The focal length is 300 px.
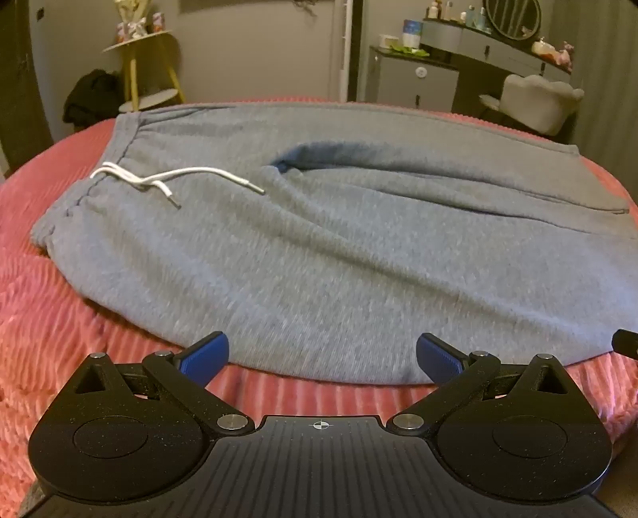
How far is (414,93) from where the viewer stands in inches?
49.57

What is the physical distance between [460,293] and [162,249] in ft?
0.751

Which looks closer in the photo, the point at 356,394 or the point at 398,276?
the point at 356,394

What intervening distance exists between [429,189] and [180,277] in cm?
25.0

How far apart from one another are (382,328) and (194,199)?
0.209 meters

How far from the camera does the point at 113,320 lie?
19.3 centimetres

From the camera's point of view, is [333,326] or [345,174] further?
[345,174]

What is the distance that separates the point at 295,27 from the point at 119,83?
1134 millimetres

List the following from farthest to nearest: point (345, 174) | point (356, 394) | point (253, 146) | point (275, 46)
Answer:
point (275, 46) → point (253, 146) → point (345, 174) → point (356, 394)

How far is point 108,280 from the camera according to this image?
0.192 metres

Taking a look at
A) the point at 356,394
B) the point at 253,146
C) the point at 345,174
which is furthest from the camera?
the point at 253,146

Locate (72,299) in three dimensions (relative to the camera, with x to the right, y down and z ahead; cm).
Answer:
(-23.1, 3.0, 20.4)

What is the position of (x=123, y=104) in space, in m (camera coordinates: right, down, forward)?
(-1.207, -0.966, 1.317)

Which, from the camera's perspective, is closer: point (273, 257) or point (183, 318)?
point (183, 318)

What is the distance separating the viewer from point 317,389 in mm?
169

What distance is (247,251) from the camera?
0.758 feet

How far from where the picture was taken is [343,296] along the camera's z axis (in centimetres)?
20.6

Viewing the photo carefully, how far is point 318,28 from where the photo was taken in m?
1.359

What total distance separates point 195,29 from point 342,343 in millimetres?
2008

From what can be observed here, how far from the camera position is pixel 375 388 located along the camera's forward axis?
0.563 ft

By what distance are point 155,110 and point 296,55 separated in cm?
146.4

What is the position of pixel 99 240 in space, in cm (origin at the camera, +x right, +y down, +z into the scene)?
(-20.6, -2.3, 21.9)

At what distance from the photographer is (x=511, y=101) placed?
3.556ft
